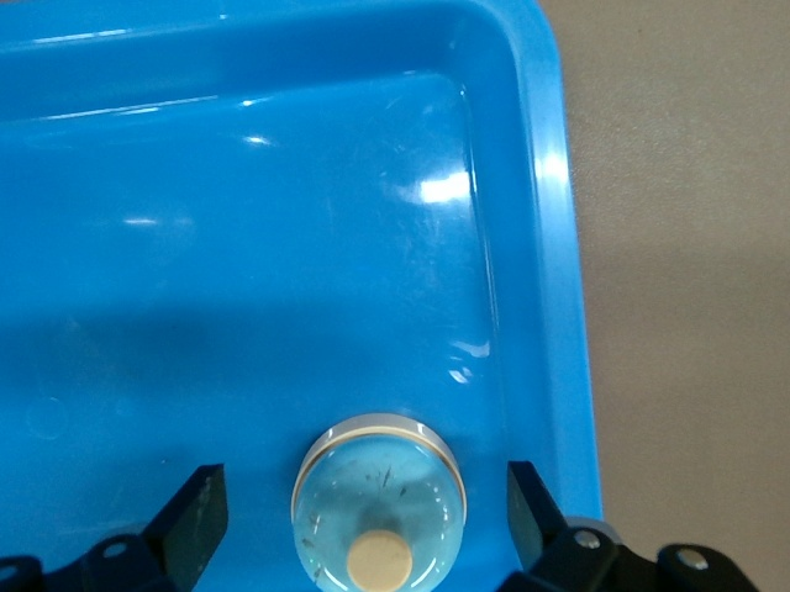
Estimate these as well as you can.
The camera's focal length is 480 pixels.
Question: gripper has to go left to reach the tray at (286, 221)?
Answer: Yep

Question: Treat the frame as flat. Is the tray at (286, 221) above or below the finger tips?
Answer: Above

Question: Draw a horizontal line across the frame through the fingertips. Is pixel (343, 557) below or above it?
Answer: Below

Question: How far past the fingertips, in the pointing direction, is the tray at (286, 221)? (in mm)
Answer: 23 millimetres

